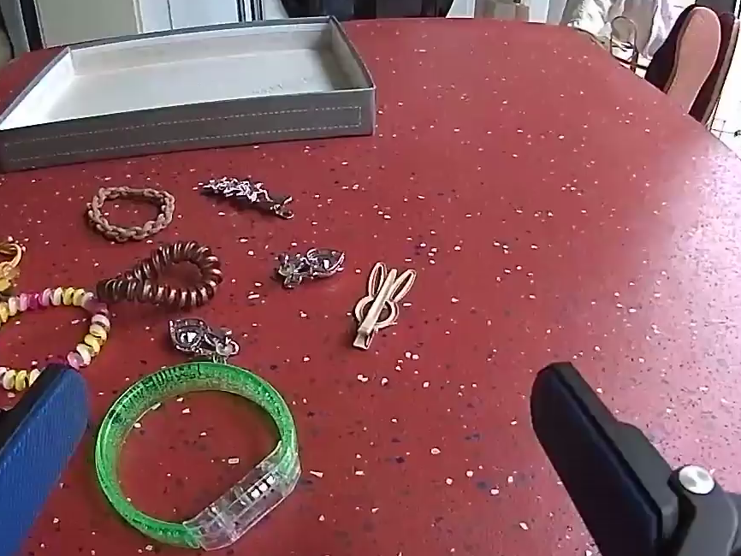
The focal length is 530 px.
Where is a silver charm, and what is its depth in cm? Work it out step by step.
Position in the image: (294, 269)
Endpoints: (275, 272), (343, 264)
Size in the image = √((343 − 275)² + (272 − 264)²) = 68 px
Real size ≈ 3.3 cm
Distance from the camera = focal length × real size / size in the image = 530 × 3.3 / 68 = 25.7 cm
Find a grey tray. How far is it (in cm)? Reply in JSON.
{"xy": [270, 80], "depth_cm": 46.0}
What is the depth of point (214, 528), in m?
0.146
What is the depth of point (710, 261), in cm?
24.7
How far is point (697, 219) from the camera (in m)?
0.280
